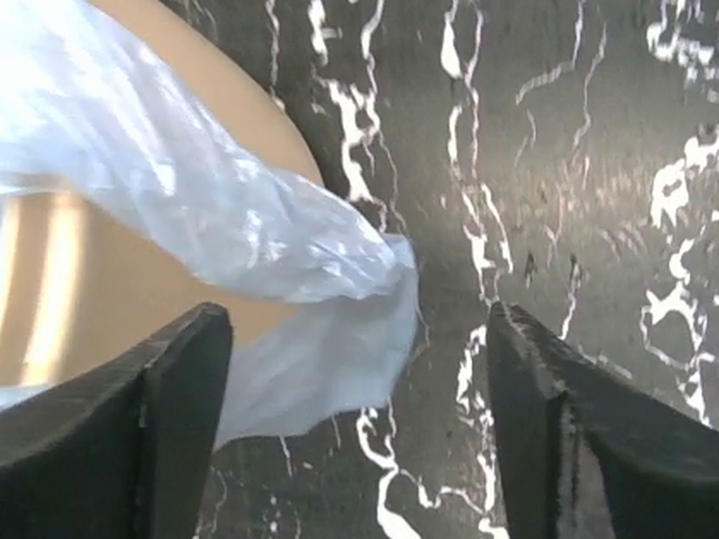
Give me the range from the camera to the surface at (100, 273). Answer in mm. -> 155 millimeters
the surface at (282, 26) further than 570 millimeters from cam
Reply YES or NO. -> NO
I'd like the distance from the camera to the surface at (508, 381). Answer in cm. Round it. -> 12 centimeters
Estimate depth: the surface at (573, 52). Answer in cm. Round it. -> 35 centimeters
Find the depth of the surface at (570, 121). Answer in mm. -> 349 millimeters
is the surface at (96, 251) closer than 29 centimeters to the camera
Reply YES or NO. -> YES
